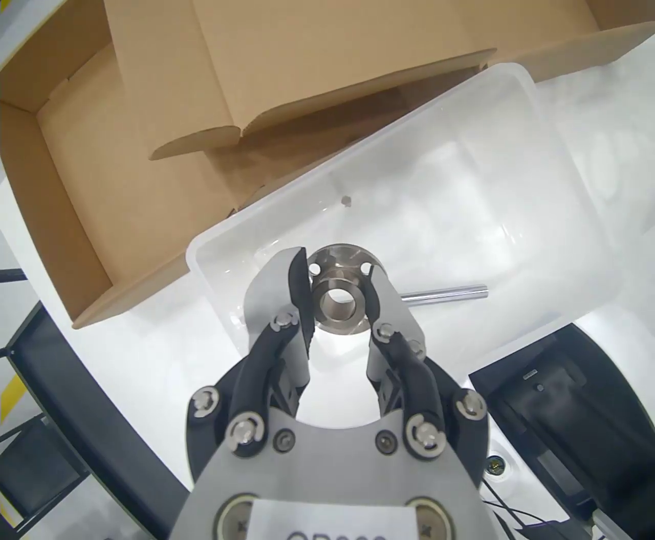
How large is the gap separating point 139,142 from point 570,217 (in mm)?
453

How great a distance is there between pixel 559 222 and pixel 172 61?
0.345 m

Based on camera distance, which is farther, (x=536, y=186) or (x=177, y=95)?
(x=536, y=186)

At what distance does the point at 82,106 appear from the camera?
281mm

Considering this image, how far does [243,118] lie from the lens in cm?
17.7

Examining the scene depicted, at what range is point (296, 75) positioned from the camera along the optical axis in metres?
0.183

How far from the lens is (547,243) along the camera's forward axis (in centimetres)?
25.0

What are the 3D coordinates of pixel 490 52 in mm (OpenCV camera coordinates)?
(115, -152, 155)

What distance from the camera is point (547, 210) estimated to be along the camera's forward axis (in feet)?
0.726

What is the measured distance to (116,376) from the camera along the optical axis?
1.082 feet

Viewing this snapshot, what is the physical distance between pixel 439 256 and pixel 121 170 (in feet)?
1.300

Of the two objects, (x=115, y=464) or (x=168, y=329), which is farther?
(x=115, y=464)

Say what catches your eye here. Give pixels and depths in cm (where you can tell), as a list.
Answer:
- steel rod (443,295): 27.3 cm
- flanged metal bushing (337,305)
- open cardboard box (127,194): 29.2 cm
- clear plastic bin (486,204)

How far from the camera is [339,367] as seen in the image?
296 millimetres

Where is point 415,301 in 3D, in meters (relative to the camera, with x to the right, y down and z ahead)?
(0.103, 0.034, 0.276)

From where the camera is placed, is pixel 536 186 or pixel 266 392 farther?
pixel 536 186

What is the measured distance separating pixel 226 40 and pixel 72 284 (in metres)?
0.299

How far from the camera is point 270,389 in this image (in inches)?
2.98
